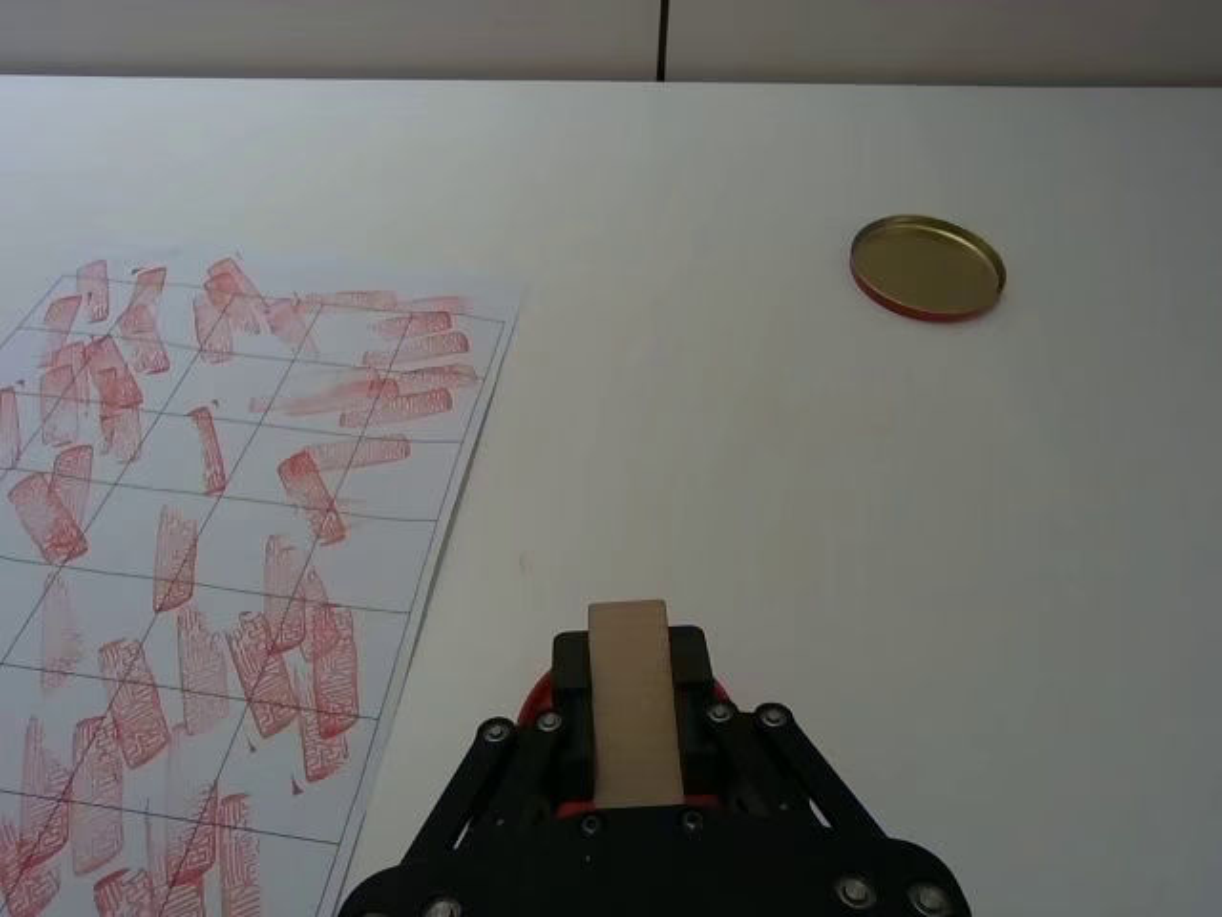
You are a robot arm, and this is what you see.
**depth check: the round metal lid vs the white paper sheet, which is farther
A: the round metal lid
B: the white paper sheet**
A

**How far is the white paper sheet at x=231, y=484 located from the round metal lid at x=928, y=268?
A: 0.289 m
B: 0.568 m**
A

